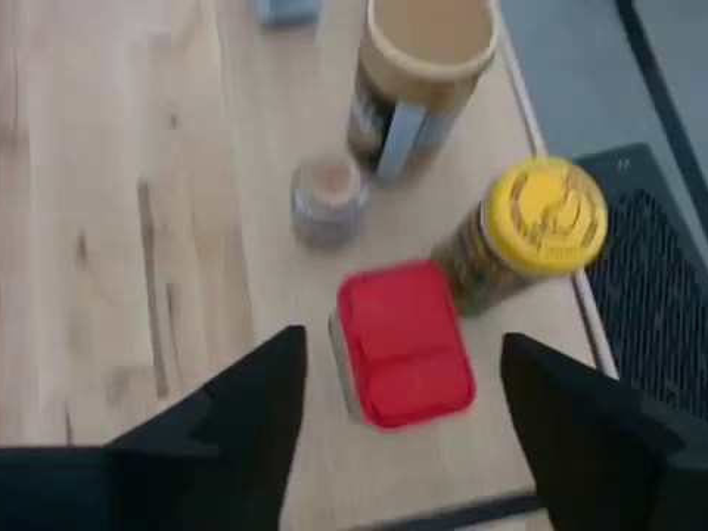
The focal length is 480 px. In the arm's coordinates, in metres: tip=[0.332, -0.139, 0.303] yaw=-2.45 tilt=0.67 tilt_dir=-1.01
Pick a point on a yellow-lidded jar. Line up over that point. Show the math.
Yellow-lidded jar: at (536, 221)
Where the gripper would land: (366, 380)
Offset right in the picture ≈ 0.062 m
Offset up in the picture ≈ 0.058 m
Picture right, in the arm's axes = (cos(yaw), sin(yaw)) = (cos(-2.45), sin(-2.45)) = (-0.770, -0.638)
Picture up, in the arm's axes = (-sin(yaw), cos(yaw)) = (0.638, -0.770)
Move = offset right * picture right + offset up * picture up = 0.062 * (-0.770, -0.638) + 0.058 * (0.638, -0.770) = (-0.011, -0.084) m
Target = tip + move = (0.332, -0.139) + (-0.011, -0.084) = (0.321, -0.223) m
Distance to move = sqrt((-0.011)^2 + (-0.084)^2) = 0.085 m
Lined up before moving (within 0.02 m)? 0.085 >= 0.02, so no
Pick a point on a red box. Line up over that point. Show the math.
Red box: at (401, 347)
Where the gripper would land: (366, 380)
Offset right in the picture ≈ 0.014 m
Offset up in the picture ≈ 0.013 m
Picture right, in the arm's axes = (cos(yaw), sin(yaw)) = (cos(-2.45), sin(-2.45)) = (-0.770, -0.638)
Picture up, in the arm's axes = (-sin(yaw), cos(yaw)) = (0.638, -0.770)
Move = offset right * picture right + offset up * picture up = 0.014 * (-0.770, -0.638) + 0.013 * (0.638, -0.770) = (-0.002, -0.019) m
Target = tip + move = (0.332, -0.139) + (-0.002, -0.019) = (0.330, -0.158) m
Distance to move = sqrt((-0.002)^2 + (-0.019)^2) = 0.019 m
Lined up before moving (within 0.02 m)? 0.019 < 0.02, so yes
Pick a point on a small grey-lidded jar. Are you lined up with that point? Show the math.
Small grey-lidded jar: at (328, 199)
Where the gripper would land: (366, 380)
Offset right in the picture ≈ -0.017 m
Offset up in the picture ≈ 0.087 m
Picture right, in the arm's axes = (cos(yaw), sin(yaw)) = (cos(-2.45), sin(-2.45)) = (-0.770, -0.638)
Picture up, in the arm's axes = (-sin(yaw), cos(yaw)) = (0.638, -0.770)
Move = offset right * picture right + offset up * picture up = -0.017 * (-0.770, -0.638) + 0.087 * (0.638, -0.770) = (0.069, -0.056) m
Target = tip + move = (0.332, -0.139) + (0.069, -0.056) = (0.401, -0.195) m
Distance to move = sqrt(0.069^2 + (-0.056)^2) = 0.089 m
Lined up (within 0.02 m)? 0.089 >= 0.02, so no
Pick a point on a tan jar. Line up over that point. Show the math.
Tan jar: at (427, 59)
Where the gripper would land: (366, 380)
Offset right in the picture ≈ 0.021 m
Offset up in the picture ≈ 0.127 m
Picture right, in the arm's axes = (cos(yaw), sin(yaw)) = (cos(-2.45), sin(-2.45)) = (-0.770, -0.638)
Picture up, in the arm's axes = (-sin(yaw), cos(yaw)) = (0.638, -0.770)
Move = offset right * picture right + offset up * picture up = 0.021 * (-0.770, -0.638) + 0.127 * (0.638, -0.770) = (0.065, -0.111) m
Target = tip + move = (0.332, -0.139) + (0.065, -0.111) = (0.397, -0.250) m
Distance to move = sqrt(0.065^2 + (-0.111)^2) = 0.129 m
Lined up before moving (within 0.02 m)? 0.129 >= 0.02, so no
